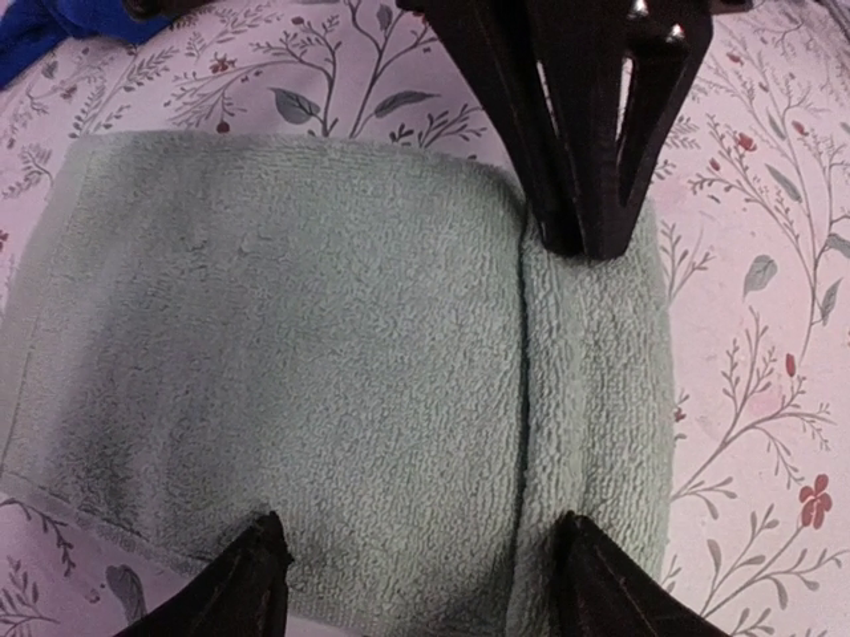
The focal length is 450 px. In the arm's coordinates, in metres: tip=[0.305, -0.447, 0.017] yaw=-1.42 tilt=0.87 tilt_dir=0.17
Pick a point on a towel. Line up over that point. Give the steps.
Towel: at (332, 335)
Going straight down, the gripper lands at: (422, 540)
Offset right in the image ≈ -0.022 m
Offset up in the image ≈ 0.049 m
Image right, in the arm's axes = (cos(yaw), sin(yaw)) = (cos(-1.42), sin(-1.42)) = (0.150, -0.989)
Image up, in the arm's axes = (-sin(yaw), cos(yaw)) = (0.989, 0.150)
Move = offset right × image right + offset up × image up = -0.022 × (0.150, -0.989) + 0.049 × (0.989, 0.150) = (0.045, 0.029) m
Target = tip + move = (0.305, -0.447) + (0.045, 0.029) = (0.350, -0.418) m
Length of the move = √(0.045² + 0.029²) = 0.054 m
Lined up to begin with (within 0.02 m)? 0.054 ≥ 0.02, so no
